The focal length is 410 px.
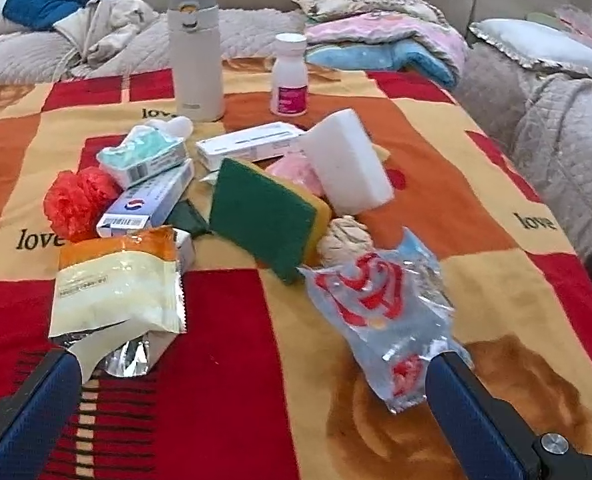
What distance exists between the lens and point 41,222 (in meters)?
0.354

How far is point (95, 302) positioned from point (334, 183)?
0.225 meters

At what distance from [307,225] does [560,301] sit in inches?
9.57

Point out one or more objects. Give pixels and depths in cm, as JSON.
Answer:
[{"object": "white flask", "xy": [195, 55], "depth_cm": 44.8}, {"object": "green-and-yellow sponge", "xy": [267, 217], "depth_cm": 31.7}, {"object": "white foam block", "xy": [346, 161], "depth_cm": 34.6}, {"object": "yellow snack wrapper", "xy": [118, 294], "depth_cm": 23.7}, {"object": "pill bottle", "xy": [290, 75], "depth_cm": 49.9}, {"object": "red crumpled ball", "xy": [78, 199], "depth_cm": 31.7}]

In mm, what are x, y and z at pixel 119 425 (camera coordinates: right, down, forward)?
(-109, 118, 224)

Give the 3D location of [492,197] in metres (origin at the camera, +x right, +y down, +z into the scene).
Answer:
(0.225, -0.049, 0.431)

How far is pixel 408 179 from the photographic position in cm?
43.7

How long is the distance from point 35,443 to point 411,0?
1461 millimetres

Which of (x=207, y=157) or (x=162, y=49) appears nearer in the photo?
(x=207, y=157)

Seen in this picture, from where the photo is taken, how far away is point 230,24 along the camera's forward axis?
4.082 ft

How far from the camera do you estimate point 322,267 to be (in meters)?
0.322

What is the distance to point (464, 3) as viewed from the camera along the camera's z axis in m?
1.520

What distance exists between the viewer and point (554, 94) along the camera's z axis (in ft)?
3.656

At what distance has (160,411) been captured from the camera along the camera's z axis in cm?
23.5

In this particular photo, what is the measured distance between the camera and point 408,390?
231 mm

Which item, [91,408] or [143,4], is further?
[143,4]

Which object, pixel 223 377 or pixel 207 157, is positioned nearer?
pixel 223 377

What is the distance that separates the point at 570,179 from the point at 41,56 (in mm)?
1714
